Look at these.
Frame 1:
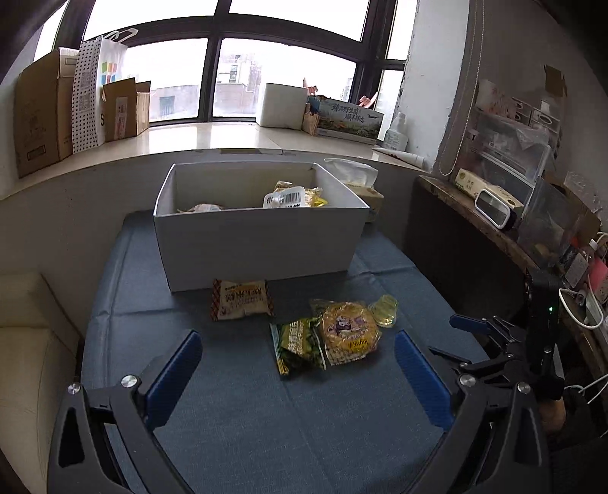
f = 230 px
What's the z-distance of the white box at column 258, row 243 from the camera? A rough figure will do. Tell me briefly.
Around 29 cm.
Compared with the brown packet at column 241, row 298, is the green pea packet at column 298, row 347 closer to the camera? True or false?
True.
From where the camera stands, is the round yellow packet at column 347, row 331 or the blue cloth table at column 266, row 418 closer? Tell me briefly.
That's the blue cloth table.
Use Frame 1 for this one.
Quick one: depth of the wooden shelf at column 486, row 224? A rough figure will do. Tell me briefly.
Approximately 47 cm.
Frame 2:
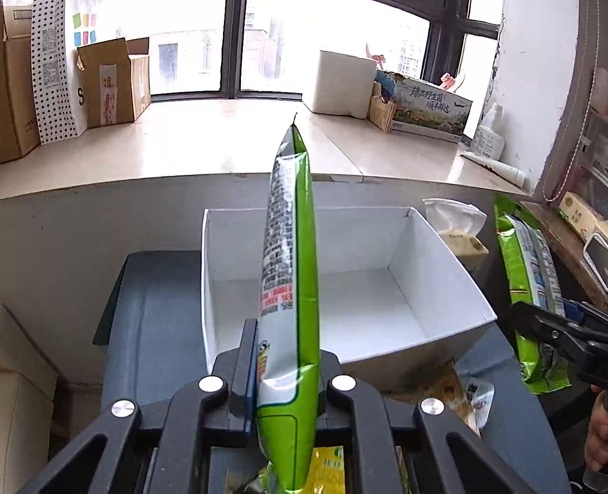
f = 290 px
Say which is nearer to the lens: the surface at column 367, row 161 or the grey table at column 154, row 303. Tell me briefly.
The grey table at column 154, row 303 is nearer.
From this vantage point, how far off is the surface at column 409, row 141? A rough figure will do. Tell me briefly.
About 67 cm from the camera.
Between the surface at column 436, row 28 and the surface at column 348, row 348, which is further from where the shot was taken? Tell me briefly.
It's the surface at column 436, row 28.
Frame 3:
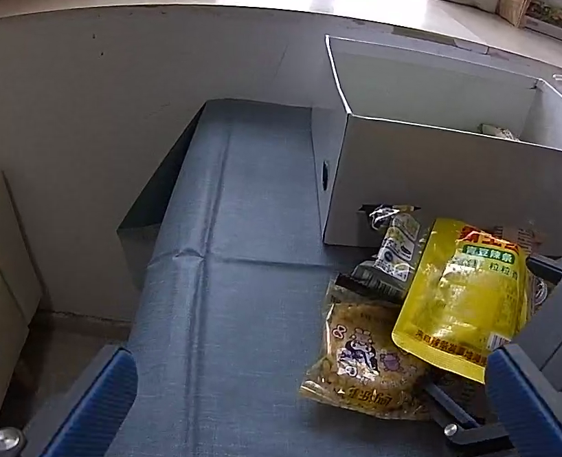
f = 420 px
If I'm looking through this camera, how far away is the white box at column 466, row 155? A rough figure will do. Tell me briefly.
Maybe 29 cm.
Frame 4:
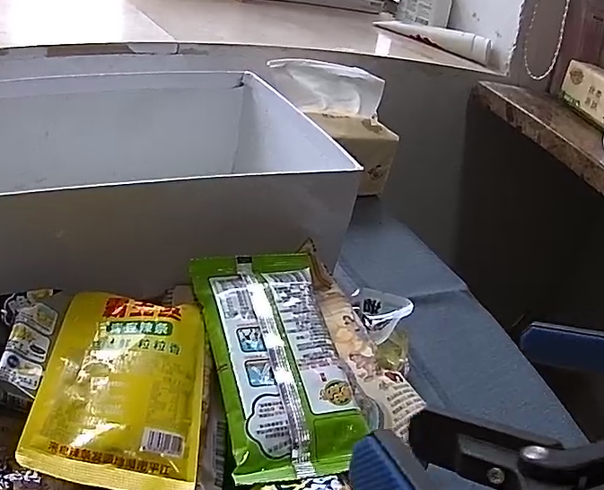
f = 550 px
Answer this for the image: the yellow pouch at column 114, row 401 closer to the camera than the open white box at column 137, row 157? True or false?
True.
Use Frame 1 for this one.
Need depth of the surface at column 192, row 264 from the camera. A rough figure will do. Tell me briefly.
Around 27 cm.
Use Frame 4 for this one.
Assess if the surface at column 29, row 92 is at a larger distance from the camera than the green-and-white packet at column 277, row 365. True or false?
True.
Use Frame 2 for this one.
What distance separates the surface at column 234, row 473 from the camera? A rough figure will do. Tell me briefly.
It's about 21 cm away.
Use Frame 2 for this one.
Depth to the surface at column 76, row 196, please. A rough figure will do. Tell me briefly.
Close to 32 cm.
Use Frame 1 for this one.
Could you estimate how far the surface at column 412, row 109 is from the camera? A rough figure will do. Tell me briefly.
Approximately 69 cm.
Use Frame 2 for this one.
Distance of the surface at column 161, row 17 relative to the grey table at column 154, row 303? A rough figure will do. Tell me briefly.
I get 82 cm.
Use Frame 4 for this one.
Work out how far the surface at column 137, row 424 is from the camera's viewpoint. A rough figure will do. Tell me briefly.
25 cm from the camera.
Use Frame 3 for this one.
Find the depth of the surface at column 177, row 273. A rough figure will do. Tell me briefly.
It's 32 cm away.
